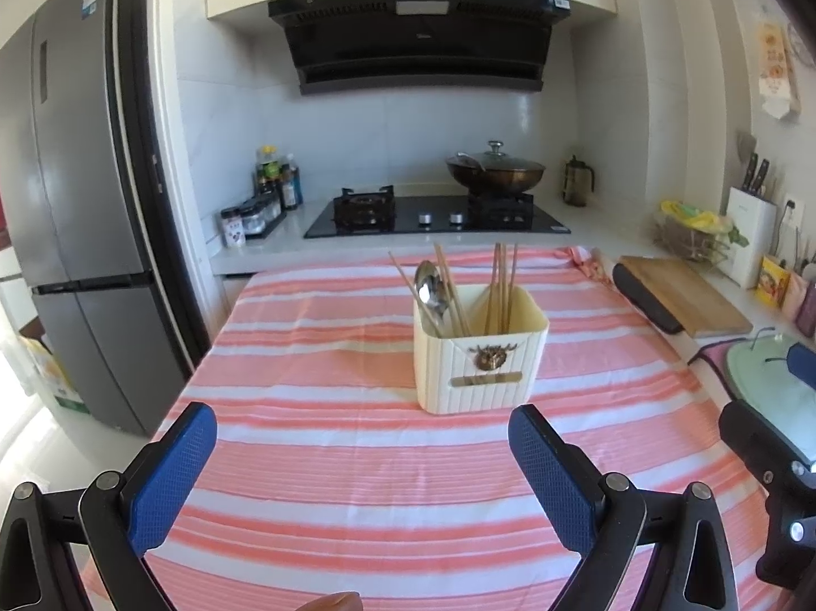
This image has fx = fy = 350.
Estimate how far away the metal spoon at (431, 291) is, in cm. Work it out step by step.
Physical span ≈ 7.7 cm
Edges: (419, 264), (443, 316)
Apparent span = √((443 - 419)² + (316 - 264)²) = 57 px
Depth = focal length × physical span / apparent span = 350 × 7.7 / 57 = 47.3 cm
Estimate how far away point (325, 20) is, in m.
0.815
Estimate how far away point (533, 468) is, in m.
0.086
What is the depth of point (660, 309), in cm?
48.2
